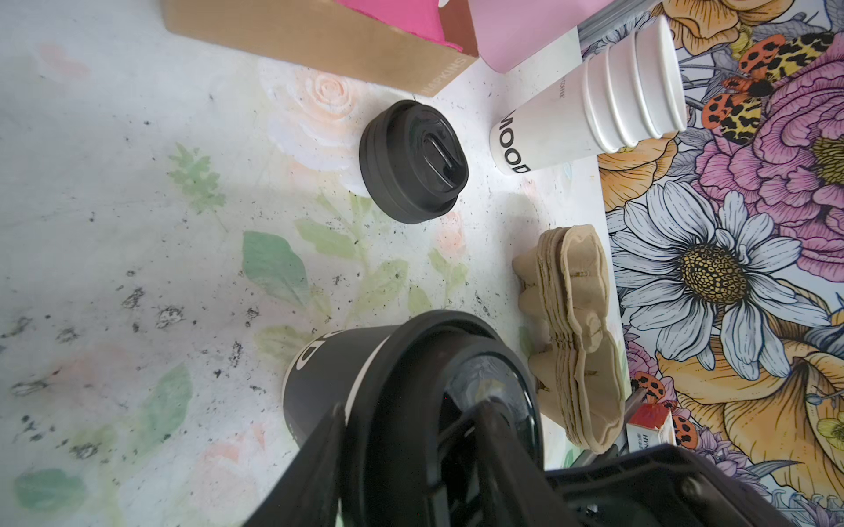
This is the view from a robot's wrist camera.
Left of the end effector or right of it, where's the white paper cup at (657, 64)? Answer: right
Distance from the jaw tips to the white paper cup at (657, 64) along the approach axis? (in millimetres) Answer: around 197 mm
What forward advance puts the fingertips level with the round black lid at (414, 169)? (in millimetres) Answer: around 149 mm
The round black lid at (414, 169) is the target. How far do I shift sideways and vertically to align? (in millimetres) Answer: 1 mm right; 45 mm up
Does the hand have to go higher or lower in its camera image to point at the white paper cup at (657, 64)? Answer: up
